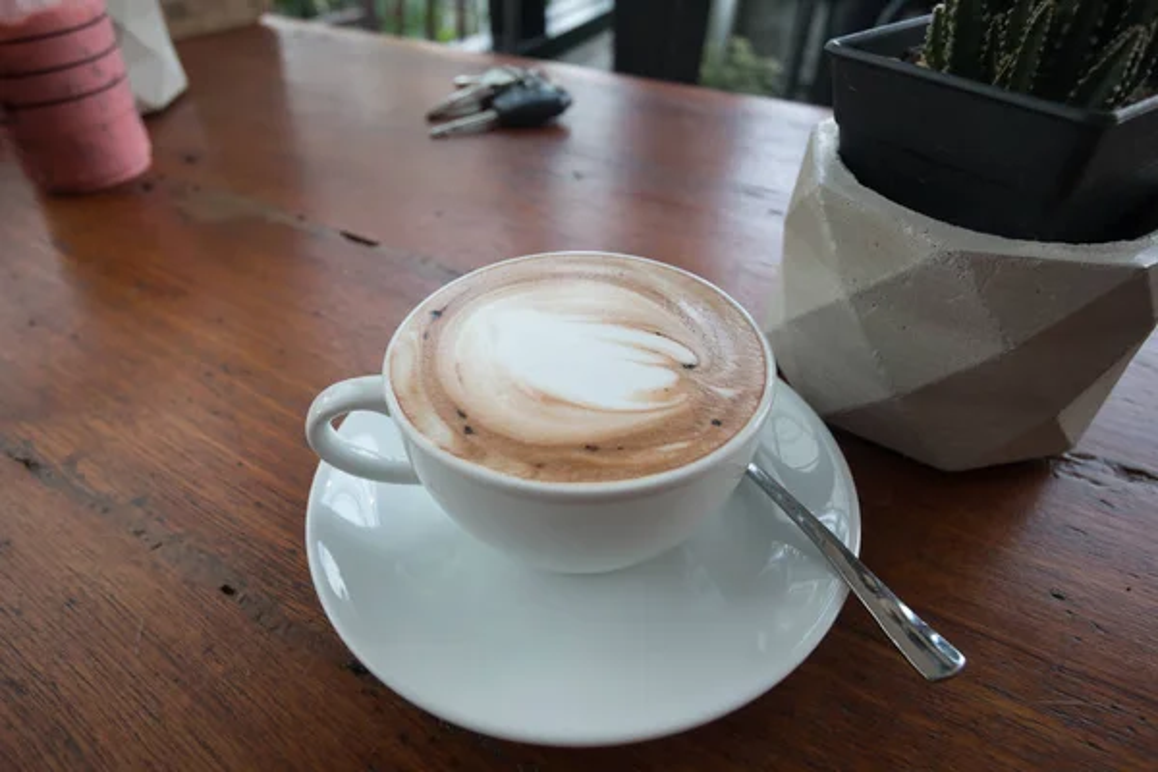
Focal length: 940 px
distance camera to the metal teaspoon: 0.258 m
the white coffee cup at [537, 502] distance from viewpoint: 0.235 m
the white saucer camera distance: 0.258 m
distance camera to the car key at [512, 109]: 0.572 m
the set of keys depth value: 0.577 m
